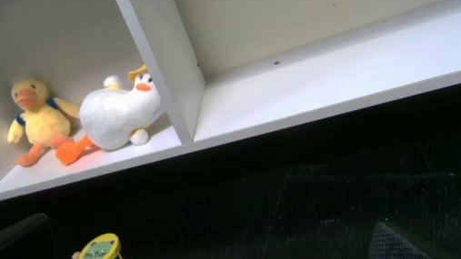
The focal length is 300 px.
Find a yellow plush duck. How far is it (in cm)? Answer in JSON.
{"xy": [42, 119], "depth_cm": 44.6}
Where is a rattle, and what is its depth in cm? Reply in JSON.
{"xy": [98, 254], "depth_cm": 33.9}
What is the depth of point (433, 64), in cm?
27.8
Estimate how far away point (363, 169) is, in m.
0.31
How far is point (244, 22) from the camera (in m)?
0.44
